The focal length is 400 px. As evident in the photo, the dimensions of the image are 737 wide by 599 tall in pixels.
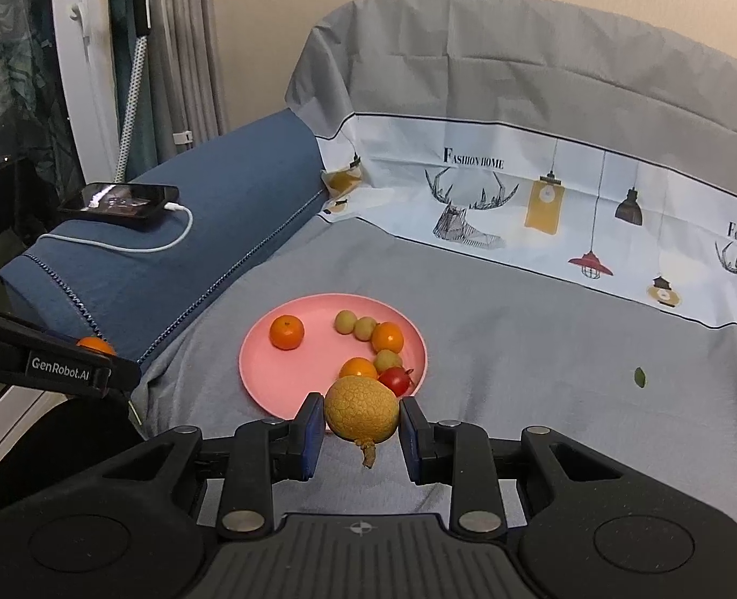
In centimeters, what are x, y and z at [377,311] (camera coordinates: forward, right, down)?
(48.7, 1.1, 1.5)

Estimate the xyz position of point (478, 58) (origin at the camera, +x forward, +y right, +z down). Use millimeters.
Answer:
(621, 201, -441)

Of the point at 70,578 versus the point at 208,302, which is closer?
the point at 70,578

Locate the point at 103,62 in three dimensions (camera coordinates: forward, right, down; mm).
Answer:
(783, -719, -657)

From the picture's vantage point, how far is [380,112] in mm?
716

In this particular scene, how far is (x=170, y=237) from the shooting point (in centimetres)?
40.7

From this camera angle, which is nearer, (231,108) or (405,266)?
(405,266)

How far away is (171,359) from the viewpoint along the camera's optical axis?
414mm

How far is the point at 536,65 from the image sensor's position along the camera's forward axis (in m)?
0.588

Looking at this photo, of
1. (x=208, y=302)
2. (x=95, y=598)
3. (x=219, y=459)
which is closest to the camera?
(x=95, y=598)

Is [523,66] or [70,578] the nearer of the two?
[70,578]

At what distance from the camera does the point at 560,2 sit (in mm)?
541

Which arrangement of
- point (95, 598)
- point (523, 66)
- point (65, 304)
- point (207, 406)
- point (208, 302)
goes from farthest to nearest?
point (523, 66) → point (208, 302) → point (207, 406) → point (65, 304) → point (95, 598)

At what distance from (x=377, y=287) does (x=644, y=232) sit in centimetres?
51.5

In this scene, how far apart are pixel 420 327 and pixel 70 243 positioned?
426 mm

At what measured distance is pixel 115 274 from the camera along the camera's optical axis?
35.4cm

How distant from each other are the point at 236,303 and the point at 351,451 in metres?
0.245

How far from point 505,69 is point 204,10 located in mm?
841

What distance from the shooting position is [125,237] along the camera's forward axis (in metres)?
0.376

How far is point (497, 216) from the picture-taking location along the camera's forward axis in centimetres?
69.5

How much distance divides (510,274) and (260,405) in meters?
0.408

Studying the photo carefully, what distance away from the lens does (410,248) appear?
2.088 ft

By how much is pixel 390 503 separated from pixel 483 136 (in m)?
0.629
